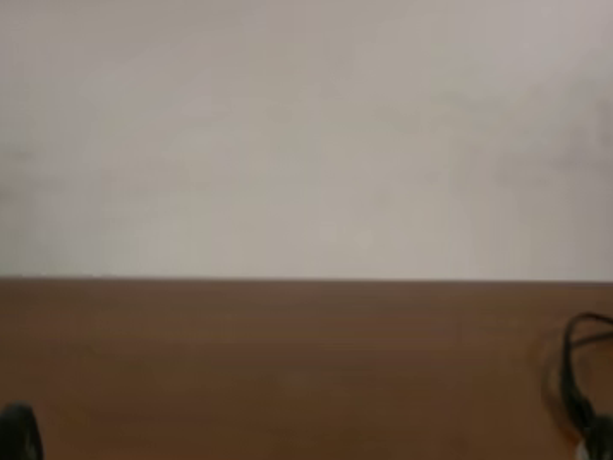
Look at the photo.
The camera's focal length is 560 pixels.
far object the point at (481, 139) vs the point at (495, 402) ... the point at (481, 139)
the point at (268, 215) depth value ... 658 mm
distant one of the point at (459, 157), the point at (71, 187) ... the point at (71, 187)
depth at the point at (601, 28) ... 513 mm
the point at (18, 376) distance to camera ... 535 mm
3D distance between the point at (481, 139) and the point at (601, 28) ... 146 mm
